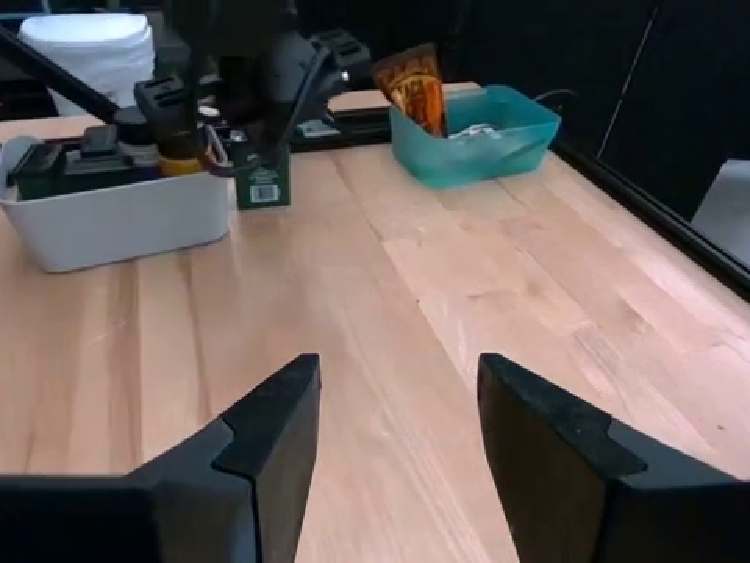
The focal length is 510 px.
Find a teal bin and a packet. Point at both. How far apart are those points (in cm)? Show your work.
Teal bin: at (449, 163), depth ≈ 58.8 cm
Packet: at (407, 72), depth ≈ 59.3 cm
Difference across the image ≈ 11.9 cm
Depth difference = 59.3 - 58.8 = 0.5 cm
Distance = sqrt(difference across the image^2 + depth difference^2) = sqrt(11.9^2 + 0.5^2) = 11.9 cm
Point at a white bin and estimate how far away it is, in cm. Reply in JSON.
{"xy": [99, 44], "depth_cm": 173.7}
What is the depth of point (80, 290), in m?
0.446
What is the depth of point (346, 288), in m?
0.462
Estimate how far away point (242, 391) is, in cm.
37.1
